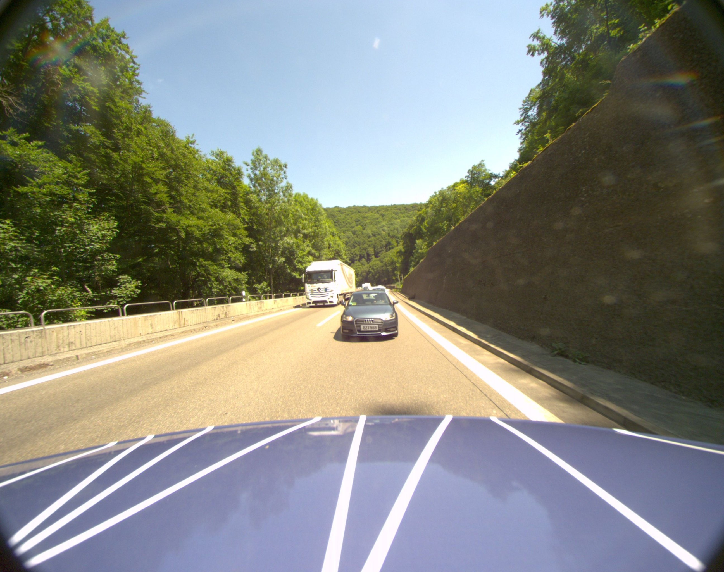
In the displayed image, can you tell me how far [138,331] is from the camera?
27.7ft

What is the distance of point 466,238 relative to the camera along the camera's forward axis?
1231cm

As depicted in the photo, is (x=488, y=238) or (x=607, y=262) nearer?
(x=607, y=262)

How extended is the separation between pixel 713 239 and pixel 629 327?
4.28 ft

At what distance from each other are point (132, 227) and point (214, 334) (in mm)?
16712

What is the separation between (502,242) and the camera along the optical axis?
8104mm

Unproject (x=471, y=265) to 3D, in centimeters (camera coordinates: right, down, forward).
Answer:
(448, -98, 1051)

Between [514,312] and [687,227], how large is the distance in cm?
357

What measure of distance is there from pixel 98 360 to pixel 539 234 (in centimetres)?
1153

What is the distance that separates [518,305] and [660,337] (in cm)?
320

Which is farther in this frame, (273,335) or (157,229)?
(157,229)

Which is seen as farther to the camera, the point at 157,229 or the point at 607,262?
the point at 157,229

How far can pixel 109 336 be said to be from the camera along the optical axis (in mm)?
7542

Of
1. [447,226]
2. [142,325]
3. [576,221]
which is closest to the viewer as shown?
[576,221]

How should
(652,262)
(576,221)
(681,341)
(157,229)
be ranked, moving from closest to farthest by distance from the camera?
1. (681,341)
2. (652,262)
3. (576,221)
4. (157,229)

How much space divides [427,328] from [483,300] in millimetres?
2260

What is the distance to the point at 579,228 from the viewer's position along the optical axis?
4.94m

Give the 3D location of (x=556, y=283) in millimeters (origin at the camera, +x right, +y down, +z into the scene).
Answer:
(3953, -111, 5202)

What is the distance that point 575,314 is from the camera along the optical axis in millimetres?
4525

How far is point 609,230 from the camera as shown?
4.27 m

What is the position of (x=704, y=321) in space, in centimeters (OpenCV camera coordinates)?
(373, 35, 278)

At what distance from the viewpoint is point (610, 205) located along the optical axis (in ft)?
14.3

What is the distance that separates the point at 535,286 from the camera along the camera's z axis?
5.87 m
